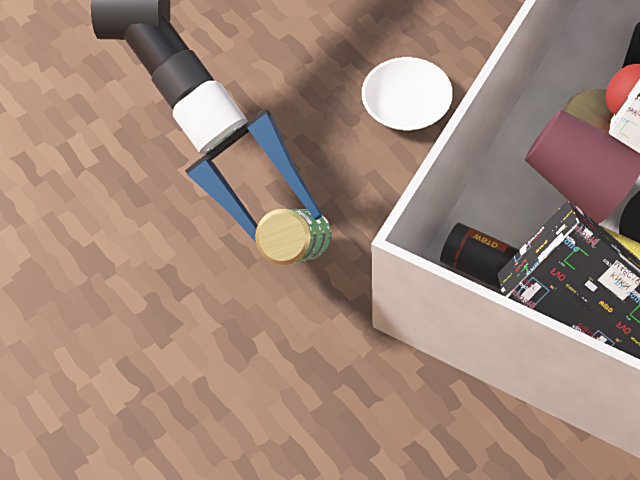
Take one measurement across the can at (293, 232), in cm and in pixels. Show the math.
Real span ~ 5.1 cm
Endpoints: (293, 209), (293, 263)
Apparent span = 263 - 209 = 54 px
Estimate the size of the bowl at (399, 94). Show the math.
Real span ~ 10.1 cm
Endpoints: (362, 94), (451, 94)
Apparent span = 451 - 362 = 89 px
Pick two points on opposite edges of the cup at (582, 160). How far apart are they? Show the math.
Real span ~ 10.3 cm
Endpoints: (543, 130), (626, 194)
Apparent span = sqrt((626 - 543)**2 + (194 - 130)**2) = 105 px
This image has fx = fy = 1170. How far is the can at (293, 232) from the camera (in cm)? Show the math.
Depth = focal length * real span / apparent span = 1170 * 5.1 / 54 = 110.5 cm
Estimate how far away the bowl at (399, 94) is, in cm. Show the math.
Depth = focal length * real span / apparent span = 1170 * 10.1 / 89 = 132.8 cm
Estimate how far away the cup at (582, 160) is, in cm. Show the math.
Depth = focal length * real span / apparent span = 1170 * 10.3 / 105 = 114.8 cm
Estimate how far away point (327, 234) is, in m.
1.20
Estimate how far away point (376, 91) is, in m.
1.35
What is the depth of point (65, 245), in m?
1.28
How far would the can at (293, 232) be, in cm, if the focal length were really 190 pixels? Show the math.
Depth = focal length * real span / apparent span = 190 * 5.1 / 54 = 17.9 cm
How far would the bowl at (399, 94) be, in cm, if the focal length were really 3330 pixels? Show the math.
Depth = focal length * real span / apparent span = 3330 * 10.1 / 89 = 377.9 cm
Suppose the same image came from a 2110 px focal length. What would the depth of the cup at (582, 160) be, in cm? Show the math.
Depth = focal length * real span / apparent span = 2110 * 10.3 / 105 = 207.0 cm
